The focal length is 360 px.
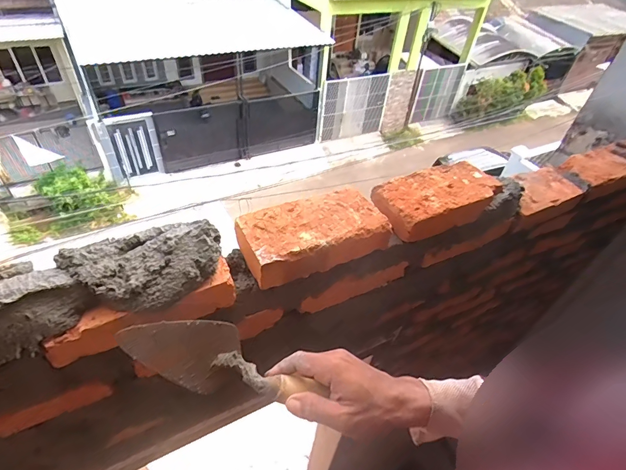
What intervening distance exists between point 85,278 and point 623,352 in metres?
1.673

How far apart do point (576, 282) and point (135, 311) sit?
1.324 m

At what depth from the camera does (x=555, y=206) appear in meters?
0.747

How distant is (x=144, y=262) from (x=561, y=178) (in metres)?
0.834

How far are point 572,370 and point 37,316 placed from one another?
1.703 metres

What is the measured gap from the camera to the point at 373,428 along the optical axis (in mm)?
342

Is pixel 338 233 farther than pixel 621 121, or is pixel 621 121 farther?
pixel 621 121

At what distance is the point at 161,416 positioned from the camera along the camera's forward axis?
0.552 m

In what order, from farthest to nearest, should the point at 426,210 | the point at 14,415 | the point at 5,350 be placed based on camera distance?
1. the point at 426,210
2. the point at 14,415
3. the point at 5,350

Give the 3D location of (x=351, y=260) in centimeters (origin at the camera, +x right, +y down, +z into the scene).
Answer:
(5.2, 3.5, 49.8)

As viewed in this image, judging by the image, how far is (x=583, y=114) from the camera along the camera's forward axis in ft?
3.739

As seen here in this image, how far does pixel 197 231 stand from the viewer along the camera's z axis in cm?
40.7

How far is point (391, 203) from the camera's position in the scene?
0.551 metres

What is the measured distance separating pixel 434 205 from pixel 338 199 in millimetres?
144

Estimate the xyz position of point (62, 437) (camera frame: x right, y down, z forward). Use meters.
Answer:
(-0.327, 0.264, 0.471)

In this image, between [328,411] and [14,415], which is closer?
[328,411]

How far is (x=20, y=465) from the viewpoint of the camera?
465mm

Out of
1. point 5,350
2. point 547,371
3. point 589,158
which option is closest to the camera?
point 5,350

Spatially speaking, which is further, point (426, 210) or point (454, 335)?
point (454, 335)

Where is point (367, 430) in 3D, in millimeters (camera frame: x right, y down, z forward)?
(52, 185, 342)

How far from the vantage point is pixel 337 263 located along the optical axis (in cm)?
49.2

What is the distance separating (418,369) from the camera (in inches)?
40.74

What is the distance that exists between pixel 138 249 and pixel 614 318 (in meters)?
1.534
